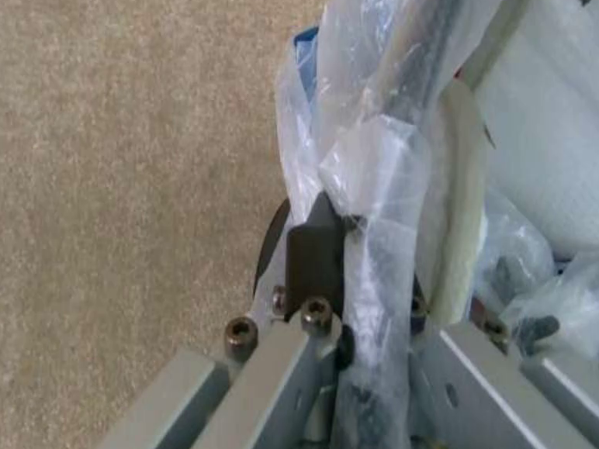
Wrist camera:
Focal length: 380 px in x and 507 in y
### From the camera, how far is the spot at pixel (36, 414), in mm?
332 mm or so.

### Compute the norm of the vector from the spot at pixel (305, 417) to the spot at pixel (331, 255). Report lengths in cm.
About 3.6 cm.

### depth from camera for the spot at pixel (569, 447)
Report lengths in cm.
It's roughly 6.3 cm from the lens.

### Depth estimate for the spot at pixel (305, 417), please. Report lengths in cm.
Around 9.2 cm.

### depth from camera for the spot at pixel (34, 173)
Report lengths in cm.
Approximately 36.8 cm.

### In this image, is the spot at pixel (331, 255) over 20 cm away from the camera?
No.

